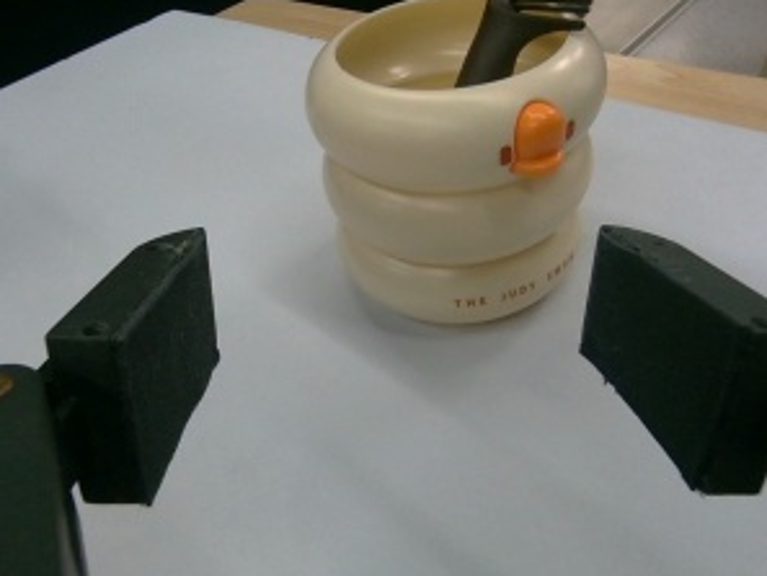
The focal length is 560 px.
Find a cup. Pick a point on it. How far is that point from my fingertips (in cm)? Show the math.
Where the fingertips would meet: pixel (405, 308), depth ≈ 11.2 cm
Cup: pixel (458, 166), depth ≈ 17.0 cm
Forward = object depth - fingertip depth = 17.0 - 11.2 = 5.8 cm
Right of the fingertips ≈ 2.1 cm
Down from the fingertips ≈ -4.0 cm
Distance = sqrt(forward^2 + right^2 + down^2) = sqrt(5.8^2 + 2.1^2 + (-4.0)^2) = 7.4 cm
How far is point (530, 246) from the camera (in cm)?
20.3
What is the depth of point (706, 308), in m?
0.08
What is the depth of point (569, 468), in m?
0.18
